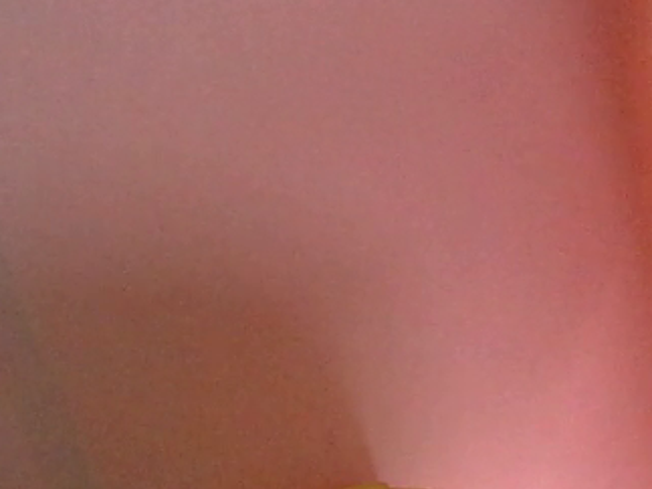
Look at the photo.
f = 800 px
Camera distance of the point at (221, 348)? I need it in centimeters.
About 8.5 centimeters

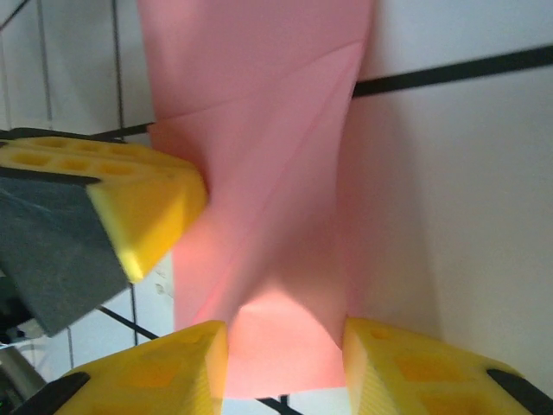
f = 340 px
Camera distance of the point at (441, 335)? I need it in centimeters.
About 7.9 centimeters

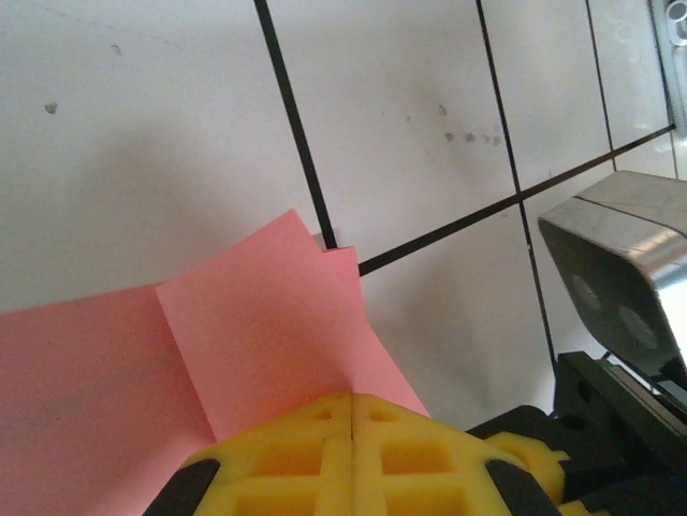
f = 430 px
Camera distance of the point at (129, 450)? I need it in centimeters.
About 9.1 centimeters

